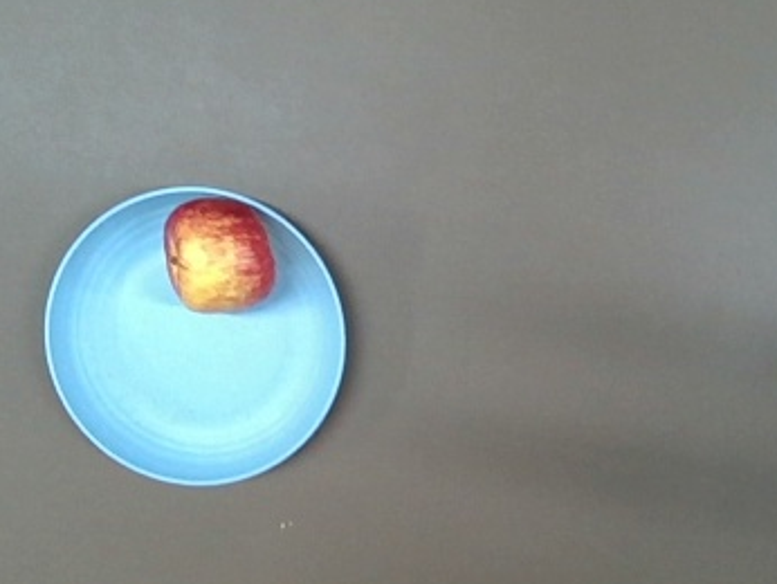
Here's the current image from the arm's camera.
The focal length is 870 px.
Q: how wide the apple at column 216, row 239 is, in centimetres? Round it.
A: Around 6 centimetres across.
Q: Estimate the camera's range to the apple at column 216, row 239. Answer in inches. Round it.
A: 21 inches.
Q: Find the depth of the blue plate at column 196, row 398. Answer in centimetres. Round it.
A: Roughly 60 centimetres.
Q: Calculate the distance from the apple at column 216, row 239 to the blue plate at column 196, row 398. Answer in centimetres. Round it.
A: 13 centimetres or so.
